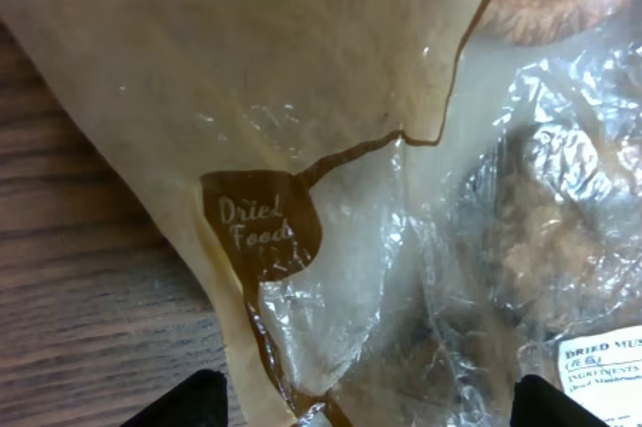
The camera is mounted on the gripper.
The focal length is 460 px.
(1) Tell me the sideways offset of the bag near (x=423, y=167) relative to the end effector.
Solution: Roughly 1 cm to the right for the bag near (x=423, y=167).
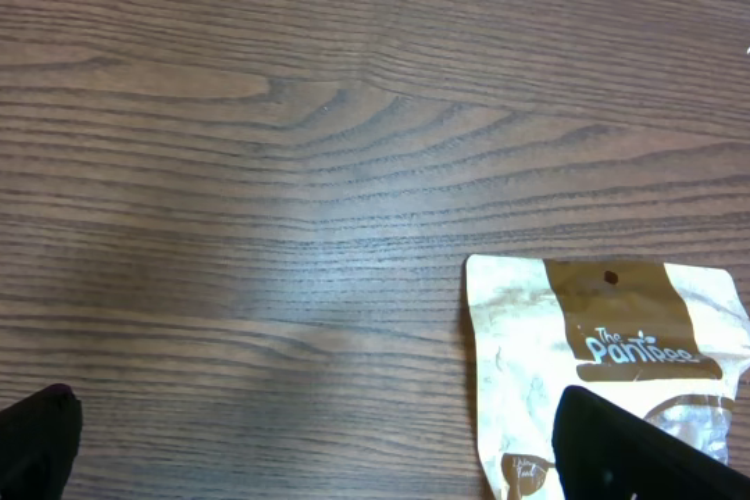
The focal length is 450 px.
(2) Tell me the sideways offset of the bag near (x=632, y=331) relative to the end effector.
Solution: Roughly 16 cm to the right for the bag near (x=632, y=331).
